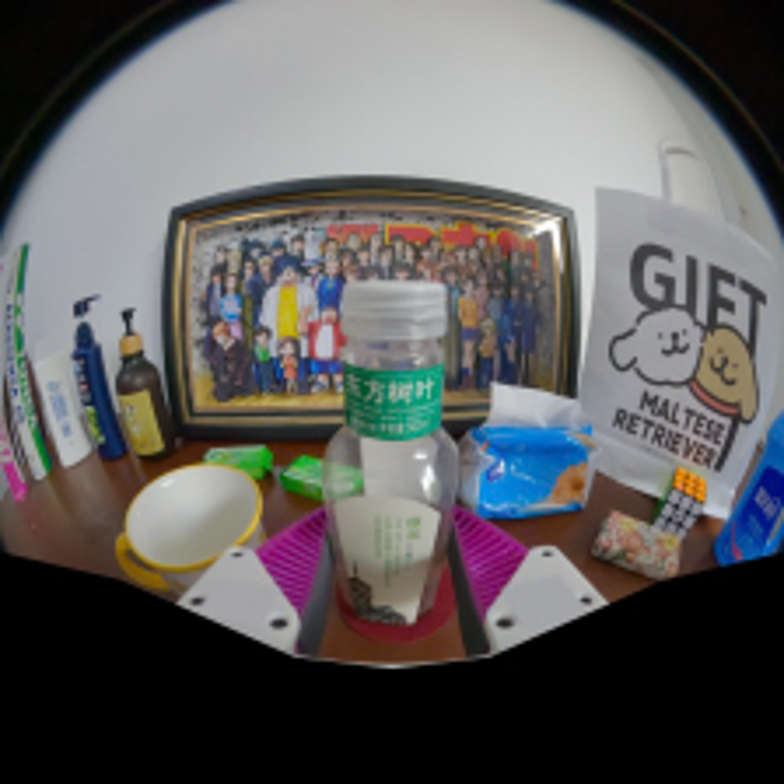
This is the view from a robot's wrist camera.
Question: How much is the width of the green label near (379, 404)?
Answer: roughly 3.2 centimeters

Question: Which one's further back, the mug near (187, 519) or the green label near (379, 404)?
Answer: the mug

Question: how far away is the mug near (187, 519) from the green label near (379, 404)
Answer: roughly 18.5 centimeters

